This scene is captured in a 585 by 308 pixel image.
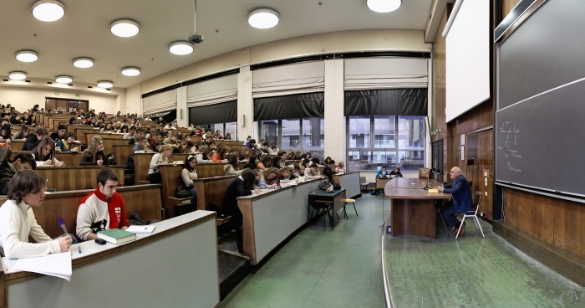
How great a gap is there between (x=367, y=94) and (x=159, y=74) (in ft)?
34.4

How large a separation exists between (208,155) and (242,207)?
3625mm

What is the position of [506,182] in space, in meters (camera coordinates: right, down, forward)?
(2.81, 0.37, 3.85)

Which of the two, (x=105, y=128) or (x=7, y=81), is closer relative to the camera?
(x=105, y=128)

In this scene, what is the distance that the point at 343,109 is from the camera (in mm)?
9773

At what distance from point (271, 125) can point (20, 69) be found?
11904mm

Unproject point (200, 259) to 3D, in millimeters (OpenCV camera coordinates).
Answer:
(-706, 809, 2238)

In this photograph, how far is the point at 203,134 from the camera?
11.1 m

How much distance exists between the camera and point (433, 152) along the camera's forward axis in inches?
348

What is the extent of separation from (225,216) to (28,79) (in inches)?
667

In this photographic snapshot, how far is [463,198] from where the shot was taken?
3.96 m

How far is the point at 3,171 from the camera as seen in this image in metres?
2.41

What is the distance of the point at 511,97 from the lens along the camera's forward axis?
3678 mm

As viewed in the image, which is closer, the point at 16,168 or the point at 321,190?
the point at 16,168

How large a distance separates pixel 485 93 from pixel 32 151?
6.47 metres

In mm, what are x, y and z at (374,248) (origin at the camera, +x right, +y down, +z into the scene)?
(1166, 1343, 4145)

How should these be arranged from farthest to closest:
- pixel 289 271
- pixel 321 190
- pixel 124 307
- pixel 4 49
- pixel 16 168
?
pixel 4 49 → pixel 321 190 → pixel 289 271 → pixel 16 168 → pixel 124 307

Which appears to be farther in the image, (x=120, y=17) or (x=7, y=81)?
(x=7, y=81)

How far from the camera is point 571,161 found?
8.54 ft

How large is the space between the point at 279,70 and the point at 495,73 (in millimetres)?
7452

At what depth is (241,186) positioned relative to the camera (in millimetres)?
3754

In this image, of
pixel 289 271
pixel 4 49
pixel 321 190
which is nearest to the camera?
pixel 289 271

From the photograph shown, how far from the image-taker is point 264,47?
10.8 metres
